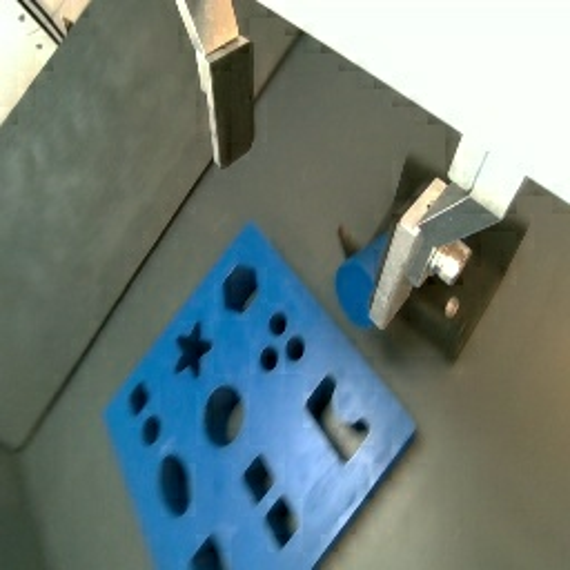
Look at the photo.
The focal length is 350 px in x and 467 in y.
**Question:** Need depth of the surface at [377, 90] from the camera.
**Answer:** 43.9 cm

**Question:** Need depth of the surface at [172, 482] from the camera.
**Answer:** 34.5 cm

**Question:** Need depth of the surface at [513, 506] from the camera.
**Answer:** 27.0 cm

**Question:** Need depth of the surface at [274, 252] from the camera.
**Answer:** 36.1 cm

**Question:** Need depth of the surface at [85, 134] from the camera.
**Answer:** 44.8 cm

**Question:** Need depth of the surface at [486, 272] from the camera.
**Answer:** 32.2 cm

